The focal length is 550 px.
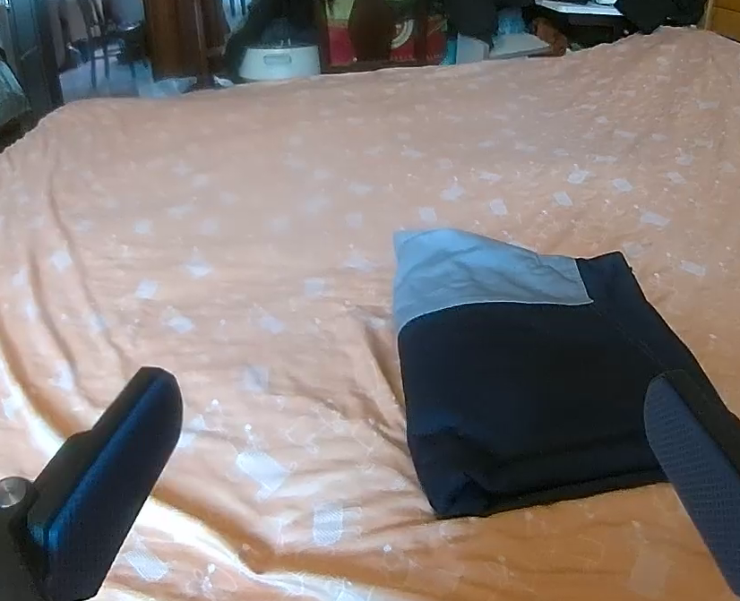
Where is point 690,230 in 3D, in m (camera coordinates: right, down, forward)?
(0.419, -0.080, 0.632)

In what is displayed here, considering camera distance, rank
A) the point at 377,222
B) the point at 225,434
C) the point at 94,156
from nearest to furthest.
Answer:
the point at 225,434 < the point at 377,222 < the point at 94,156

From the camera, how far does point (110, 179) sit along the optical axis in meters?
0.86

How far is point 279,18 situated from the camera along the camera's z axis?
163.5cm

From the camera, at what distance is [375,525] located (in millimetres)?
358

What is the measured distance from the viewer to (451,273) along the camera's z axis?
1.852 ft

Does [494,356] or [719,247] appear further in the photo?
[719,247]

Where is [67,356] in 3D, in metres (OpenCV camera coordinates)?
(-0.309, 0.067, 0.502)

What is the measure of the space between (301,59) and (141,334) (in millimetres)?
1406

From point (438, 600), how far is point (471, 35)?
1584mm

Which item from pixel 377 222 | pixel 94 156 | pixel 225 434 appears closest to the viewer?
pixel 225 434

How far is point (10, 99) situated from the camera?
175.8 centimetres

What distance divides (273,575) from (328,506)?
7.0 centimetres

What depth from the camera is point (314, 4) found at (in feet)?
5.26

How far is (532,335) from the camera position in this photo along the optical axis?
1.560ft

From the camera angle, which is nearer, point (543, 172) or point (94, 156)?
point (543, 172)

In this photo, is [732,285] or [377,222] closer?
[732,285]

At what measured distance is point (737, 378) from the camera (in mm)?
424

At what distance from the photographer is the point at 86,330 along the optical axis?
1.762ft

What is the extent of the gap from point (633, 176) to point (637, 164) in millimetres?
35

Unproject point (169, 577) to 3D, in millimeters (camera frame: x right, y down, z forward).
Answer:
(-135, 188, 318)

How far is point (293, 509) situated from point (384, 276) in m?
0.31

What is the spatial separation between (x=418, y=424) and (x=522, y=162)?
1.830 feet
